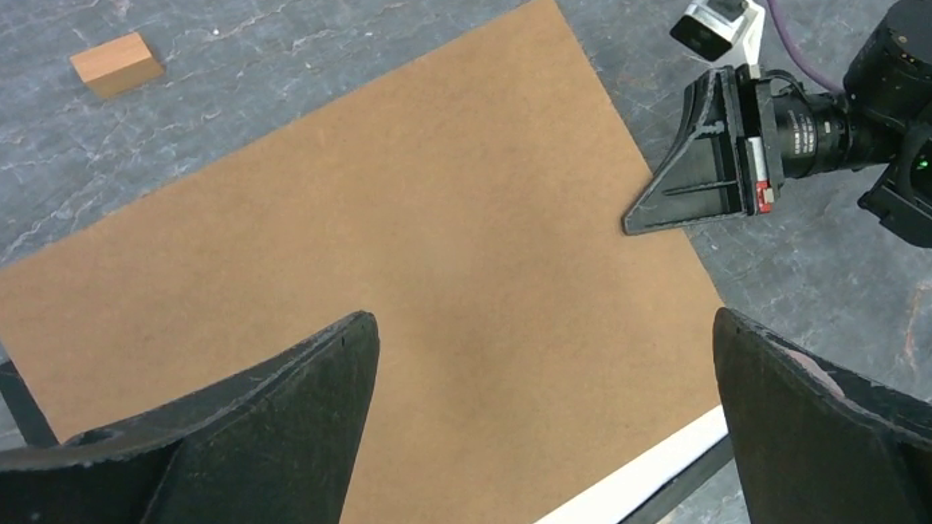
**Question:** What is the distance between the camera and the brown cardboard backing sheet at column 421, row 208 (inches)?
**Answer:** 14.7

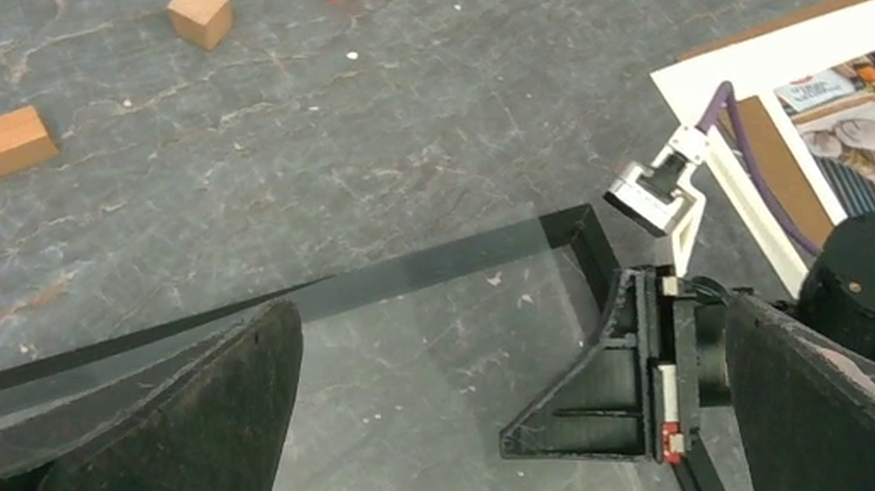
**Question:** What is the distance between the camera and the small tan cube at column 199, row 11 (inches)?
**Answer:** 19.8

